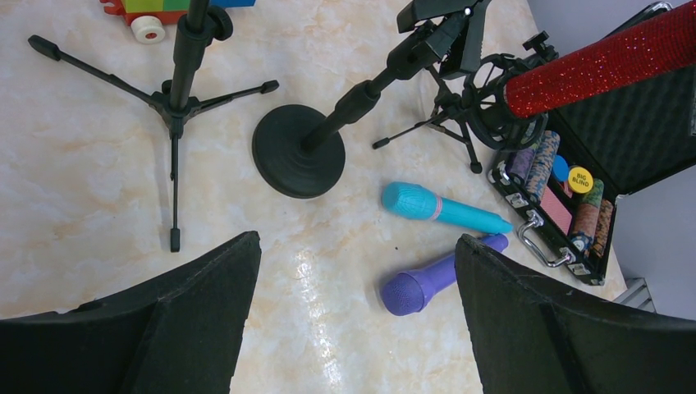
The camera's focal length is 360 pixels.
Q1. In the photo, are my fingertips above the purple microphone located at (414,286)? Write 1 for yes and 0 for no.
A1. 1

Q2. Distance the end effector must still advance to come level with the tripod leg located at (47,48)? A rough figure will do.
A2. 21 cm

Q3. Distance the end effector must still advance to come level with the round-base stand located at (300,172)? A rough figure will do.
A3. 19 cm

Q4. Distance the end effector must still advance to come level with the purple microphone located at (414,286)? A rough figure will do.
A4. 10 cm

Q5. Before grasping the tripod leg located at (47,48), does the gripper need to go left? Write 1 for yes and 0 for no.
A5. 1

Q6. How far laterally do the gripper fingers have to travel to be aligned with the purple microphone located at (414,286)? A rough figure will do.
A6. 7 cm right

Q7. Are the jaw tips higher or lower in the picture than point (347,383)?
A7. higher

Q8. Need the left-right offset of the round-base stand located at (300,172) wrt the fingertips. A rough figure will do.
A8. 6 cm left

